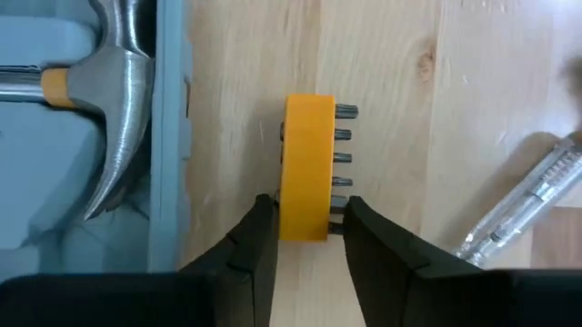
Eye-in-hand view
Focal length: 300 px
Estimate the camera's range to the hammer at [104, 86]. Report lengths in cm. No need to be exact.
It's about 9 cm away.
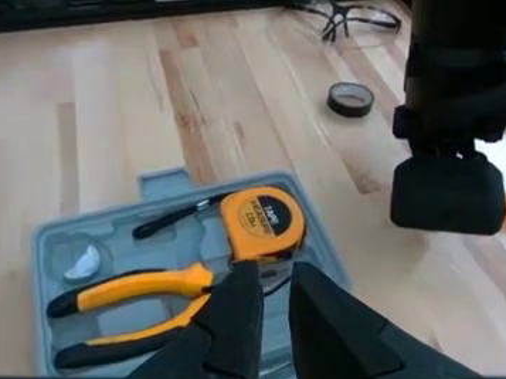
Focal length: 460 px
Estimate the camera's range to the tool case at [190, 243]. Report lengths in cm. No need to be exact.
It's about 34 cm away.
